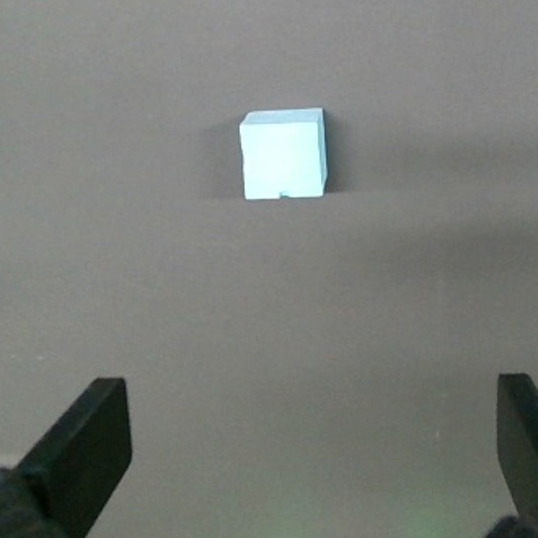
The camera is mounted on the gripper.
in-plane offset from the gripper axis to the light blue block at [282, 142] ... Left by 4.5 centimeters; up by 6.1 centimeters
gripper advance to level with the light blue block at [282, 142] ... 31.5 centimeters
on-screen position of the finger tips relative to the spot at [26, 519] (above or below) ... Above
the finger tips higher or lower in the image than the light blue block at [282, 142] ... Lower
